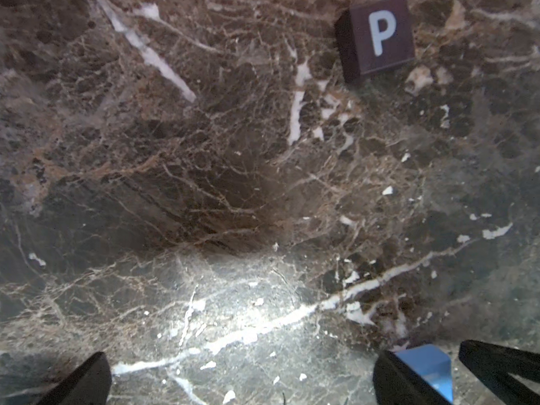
Q: From the jaws, how far left or right is the block located at (374, 31)? Reply in plain English.
A: Laterally, the block located at (374, 31) lies away from the gripper tips by 0.063 m to the right.
Q: In the direction the gripper is pointing, how far off is the block located at (374, 31)? Reply in plain English.
A: Along the gripper's pointing direction, the block located at (374, 31) lies ahead of the fingertips by 0.088 m.
Q: Figure out if the end effector must move up or down in its own image frame to point at the block located at (374, 31). Reply in plain English.
A: For pointing at the block located at (374, 31), the required shift in the wrist image is up.
